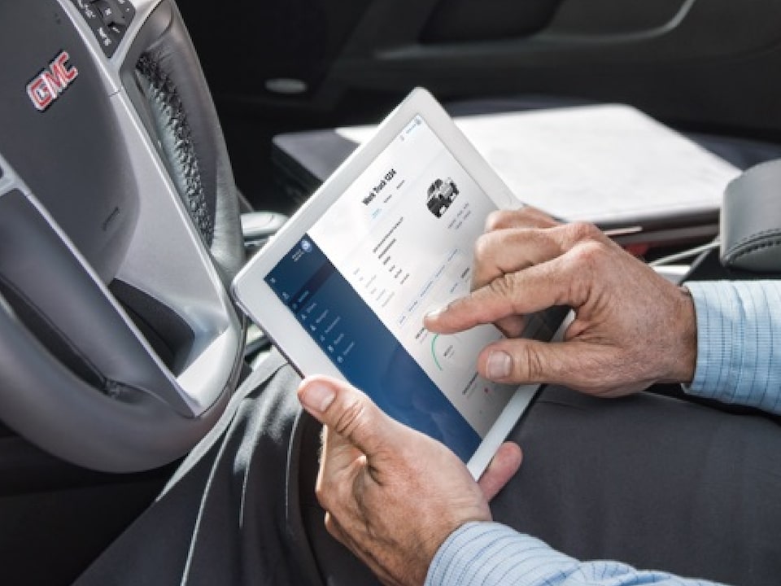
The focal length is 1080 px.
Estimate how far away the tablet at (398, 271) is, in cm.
75.6
